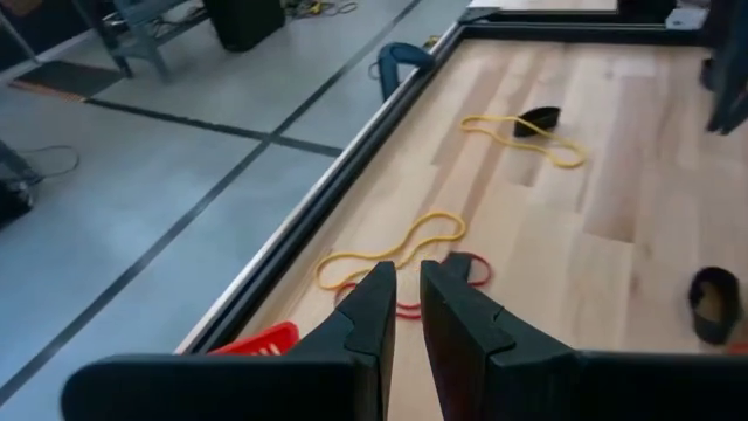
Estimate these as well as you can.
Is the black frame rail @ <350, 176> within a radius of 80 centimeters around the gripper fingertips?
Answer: yes
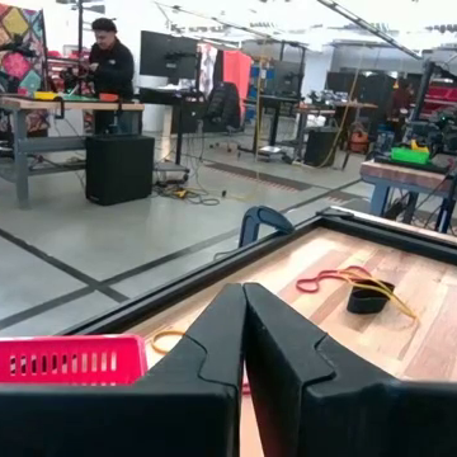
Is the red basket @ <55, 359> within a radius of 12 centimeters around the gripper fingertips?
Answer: no
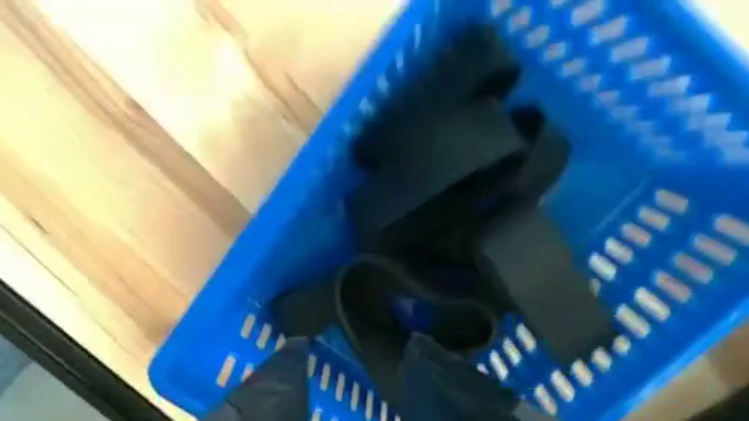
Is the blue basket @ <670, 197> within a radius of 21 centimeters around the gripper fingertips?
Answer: yes
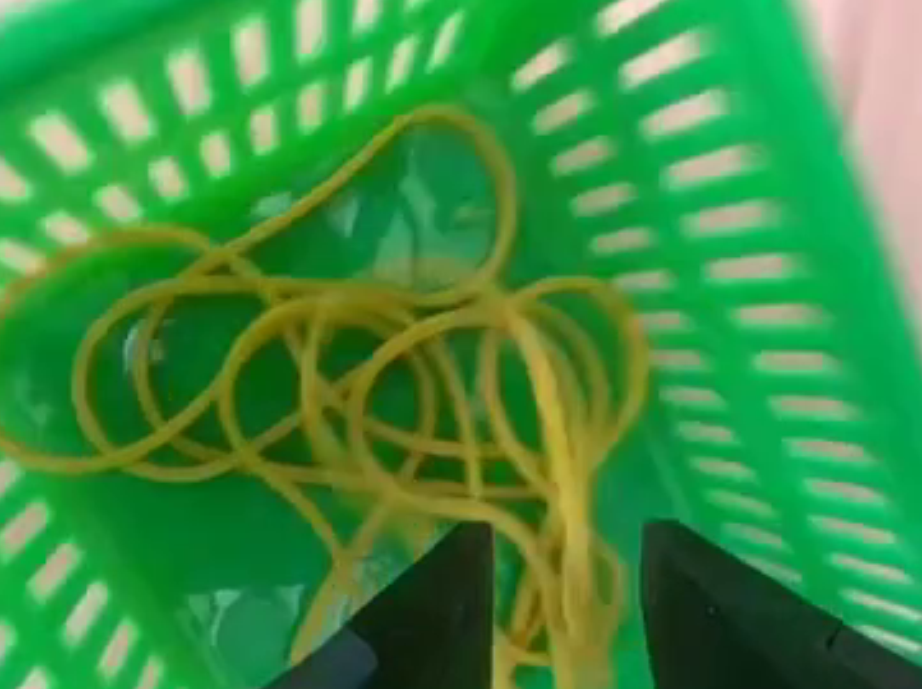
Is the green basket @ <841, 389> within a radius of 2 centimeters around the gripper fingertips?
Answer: no
